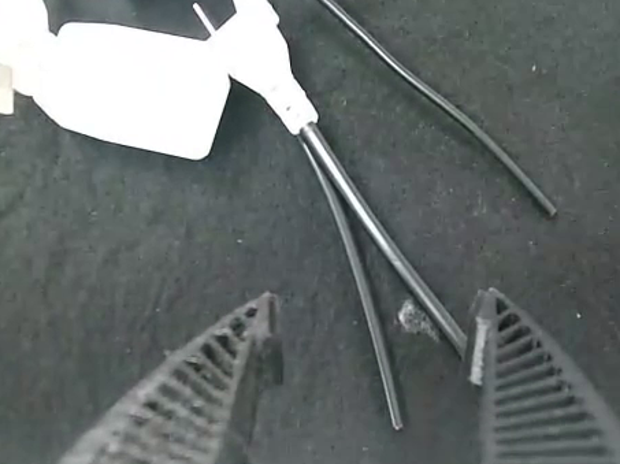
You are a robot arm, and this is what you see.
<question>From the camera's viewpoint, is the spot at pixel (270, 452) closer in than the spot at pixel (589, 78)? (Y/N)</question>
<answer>Y.</answer>
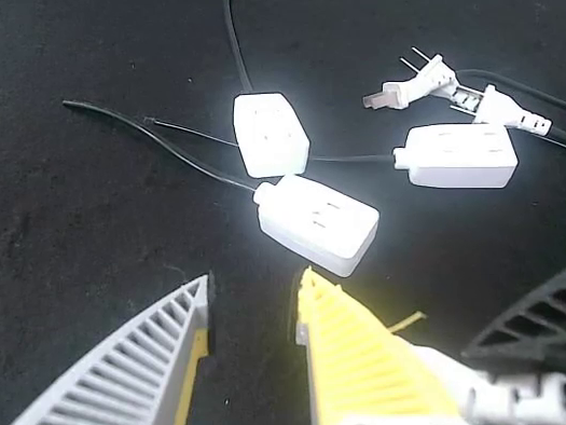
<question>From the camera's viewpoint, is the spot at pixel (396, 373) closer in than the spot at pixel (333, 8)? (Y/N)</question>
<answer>Y.</answer>
